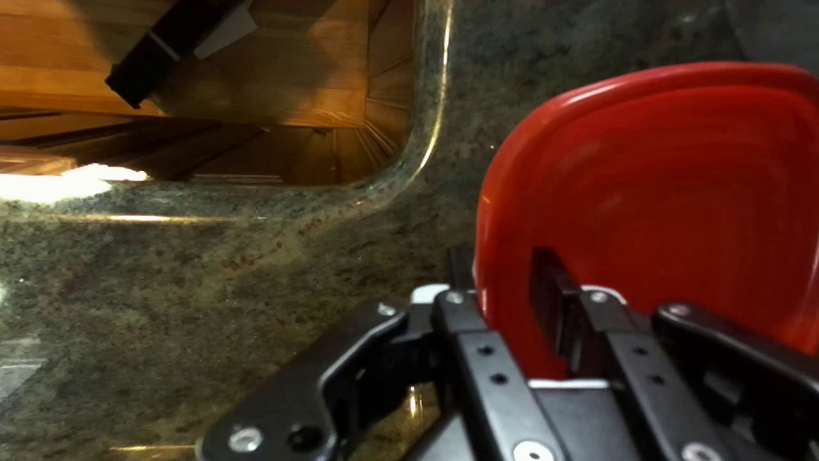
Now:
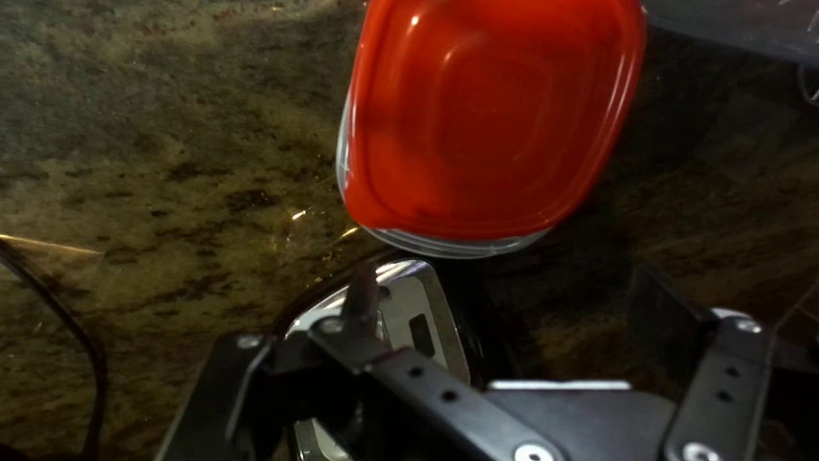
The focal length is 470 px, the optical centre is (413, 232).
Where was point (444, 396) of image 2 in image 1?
on the gripper
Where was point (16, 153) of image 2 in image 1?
[127, 422]
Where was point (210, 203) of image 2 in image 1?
hidden
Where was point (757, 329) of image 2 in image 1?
on the gripper
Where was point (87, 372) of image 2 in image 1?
out of view
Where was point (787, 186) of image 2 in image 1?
out of view
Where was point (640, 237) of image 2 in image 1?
out of view
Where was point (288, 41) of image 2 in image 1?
[380, 234]
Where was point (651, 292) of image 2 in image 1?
on the gripper
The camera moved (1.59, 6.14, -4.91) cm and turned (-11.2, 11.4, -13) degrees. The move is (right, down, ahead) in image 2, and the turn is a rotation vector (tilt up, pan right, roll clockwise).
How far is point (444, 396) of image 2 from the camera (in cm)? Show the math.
Same point in image 1: it moves with the camera, so can't triangulate
Depth by eye ≈ 8.5 cm
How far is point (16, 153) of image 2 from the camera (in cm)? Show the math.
Same point in image 1: (127, 422)
Lens distortion: small
With the camera's turn undone = (127, 422) rotated by (11.2, -11.4, 13) degrees = (-33, 258)
Parallax in y = 258 − 153 = 105 px
Pixels from centre = 258 − 232 = 26 px
Depth = (focal length × move down − pixels from centre × move ahead) ÷ parallax = (470 × 6.14 − 26 × (-4.91)) ÷ 105 = (2885.8 − (-127.66)) ÷ 105 = 3013.46 ÷ 105 = 28.7 cm
